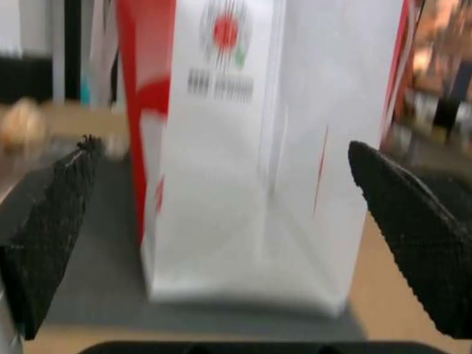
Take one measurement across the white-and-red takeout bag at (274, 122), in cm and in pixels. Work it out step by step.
Real span ≈ 25.3 cm
Edges: (128, 122), (386, 122)
Span in the image = 386 - 128 = 258 px
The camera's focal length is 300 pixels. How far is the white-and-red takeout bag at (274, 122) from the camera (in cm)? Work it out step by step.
Depth = focal length * real span / span in the image = 300 * 25.3 / 258 = 29.4 cm
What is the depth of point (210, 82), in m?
0.266
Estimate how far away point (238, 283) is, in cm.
30.3
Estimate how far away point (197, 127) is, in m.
0.274
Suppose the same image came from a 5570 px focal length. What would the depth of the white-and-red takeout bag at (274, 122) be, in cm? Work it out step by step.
Depth = focal length * real span / span in the image = 5570 * 25.3 / 258 = 546.2 cm
